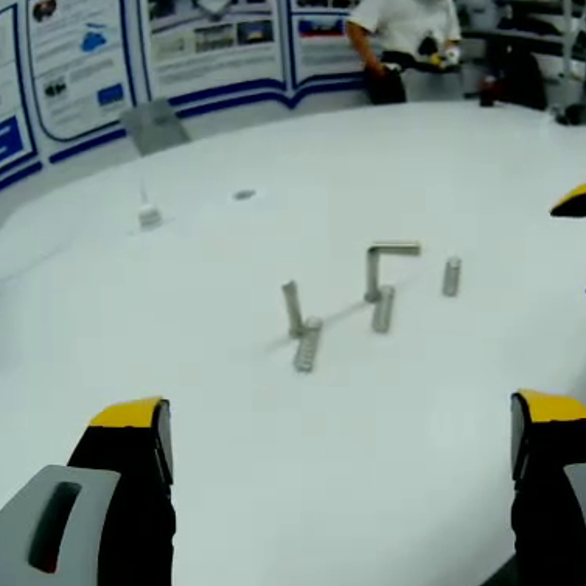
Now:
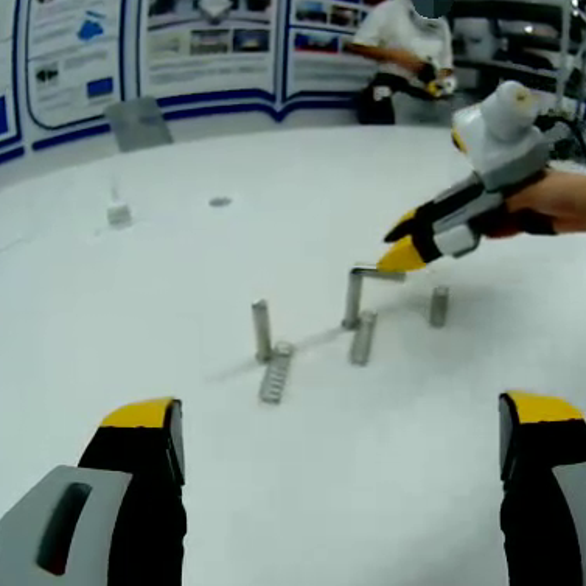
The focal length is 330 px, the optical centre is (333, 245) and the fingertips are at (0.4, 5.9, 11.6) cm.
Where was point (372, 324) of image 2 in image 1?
[391, 296]
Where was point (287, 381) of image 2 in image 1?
[317, 353]
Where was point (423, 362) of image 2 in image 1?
[440, 329]
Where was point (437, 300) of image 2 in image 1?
[450, 272]
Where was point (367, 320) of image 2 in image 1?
[387, 293]
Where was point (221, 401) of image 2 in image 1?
[257, 375]
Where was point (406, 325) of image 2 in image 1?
[423, 296]
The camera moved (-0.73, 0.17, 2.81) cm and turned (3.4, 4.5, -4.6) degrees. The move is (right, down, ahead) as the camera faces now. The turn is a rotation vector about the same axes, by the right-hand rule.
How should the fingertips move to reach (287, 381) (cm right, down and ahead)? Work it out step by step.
Same point in image 1: (317, 353)
Lens distortion: small
Without the rotation = (317, 353) rotated by (-3.4, -4.5, 4.6) degrees = (281, 373)
Disparity in y = 373 - 381 = -8 px, too small to triangulate
Depth by eye ~ 23.6 cm
Right of the camera ~ -3.6 cm
Down from the camera ~ 10.5 cm
Offset = (right, down, depth) - fingertips = (-3.6, 10.5, 23.6) - (0.4, 5.9, 11.6) = (-4.0, 4.6, 12.0) cm
Is that point where the fingertips would close? no
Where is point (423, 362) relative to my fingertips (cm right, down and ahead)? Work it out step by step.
Same point in image 1: (440, 329)
Lens distortion: small
Without the rotation = (440, 329) rotated by (-3.4, -4.5, 4.6) degrees = (406, 355)
Disparity in x = 406 - 423 = -17 px
Pixels from centre = 406 - 333 = 73 px
Depth = (focal length * move right - pixels from centre * move ahead) / disparity = (330 * (-0.73) - 73 * 2.81) / (-17) = (-240.9 - 205.13) / (-17) = -446.03 / (-17) = 26.2 cm
Right of the camera ~ 7.7 cm
Down from the camera ~ 10.0 cm
Offset = (right, down, depth) - fingertips = (7.7, 10.0, 26.2) - (0.4, 5.9, 11.6) = (7.3, 4.1, 14.6) cm
Is that point where the fingertips would close? no
